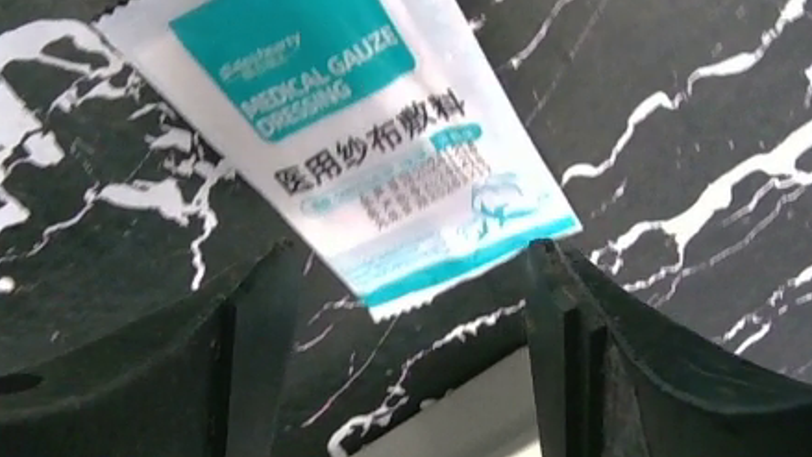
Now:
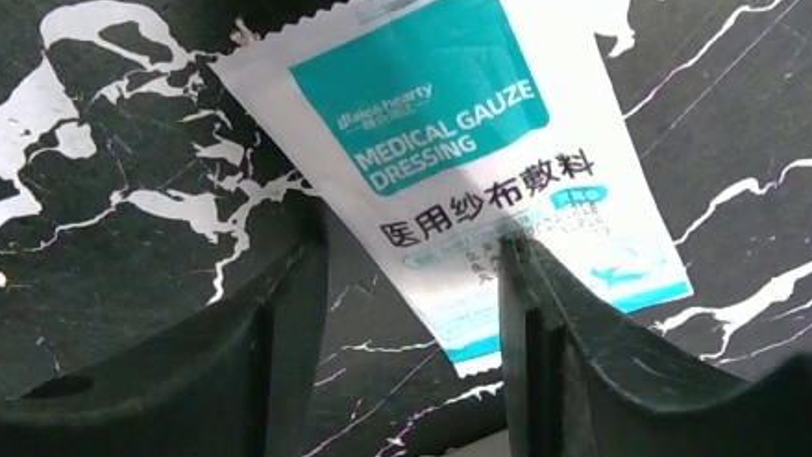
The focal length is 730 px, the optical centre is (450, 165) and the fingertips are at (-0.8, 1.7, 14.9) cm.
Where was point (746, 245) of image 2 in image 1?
[673, 157]
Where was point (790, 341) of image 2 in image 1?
[745, 244]
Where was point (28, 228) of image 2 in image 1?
[21, 234]
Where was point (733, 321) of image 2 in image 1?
[682, 232]
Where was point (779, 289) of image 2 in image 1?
[718, 196]
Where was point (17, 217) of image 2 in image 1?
[9, 225]
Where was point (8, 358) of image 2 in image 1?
[30, 356]
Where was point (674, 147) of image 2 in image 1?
[578, 74]
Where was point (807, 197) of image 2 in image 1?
[718, 103]
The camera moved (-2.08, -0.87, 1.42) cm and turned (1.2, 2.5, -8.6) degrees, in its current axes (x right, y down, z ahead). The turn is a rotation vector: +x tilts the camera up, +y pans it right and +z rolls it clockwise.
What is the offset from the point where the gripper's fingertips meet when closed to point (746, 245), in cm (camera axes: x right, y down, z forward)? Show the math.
Same point in image 1: (673, 157)
Lens distortion: small
With the camera's turn undone = (673, 157) rotated by (-1.2, -2.5, 8.6) degrees = (636, 203)
Parallax in x = 636 - 746 = -110 px
Pixels from centre = 636 - 450 = 186 px
Depth = (focal length * move right - pixels from centre * move ahead) / parallax = (730 * (-2.08) - 186 * 1.42) / (-110) = (-1518.4 - 264.12) / (-110) = -1782.52 / (-110) = 16.2 cm
Right of the camera = (x - centre x) * depth / focal length = (746 - 450) * 16.2 / 730 = 6.6 cm
Down from the camera = (y - centre y) * depth / focal length = (245 - 165) * 16.2 / 730 = 1.8 cm
From the fingertips = (right, down, depth) - fingertips = (6.6, 1.8, 16.2) - (-0.8, 1.7, 14.9) = (7.4, 0.1, 1.3) cm
Would closing now pinch that exact spot? no
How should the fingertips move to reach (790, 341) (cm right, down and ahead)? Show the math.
Same point in image 1: (745, 244)
Lens distortion: small
With the camera's turn undone = (745, 244) rotated by (-1.2, -2.5, 8.6) degrees = (694, 298)
Parallax in x = 694 - 790 = -96 px
Pixels from centre = 694 - 450 = 244 px
Depth = (focal length * move right - pixels from centre * move ahead) / parallax = (730 * (-2.08) - 244 * 1.42) / (-96) = (-1518.4 - 346.48) / (-96) = -1864.88 / (-96) = 19.4 cm
Right of the camera = (x - centre x) * depth / focal length = (790 - 450) * 19.4 / 730 = 9.0 cm
Down from the camera = (y - centre y) * depth / focal length = (341 - 165) * 19.4 / 730 = 4.7 cm
From the fingertips = (right, down, depth) - fingertips = (9.0, 4.7, 19.4) - (-0.8, 1.7, 14.9) = (9.8, 3.0, 4.5) cm
Would closing now pinch that exact spot? no
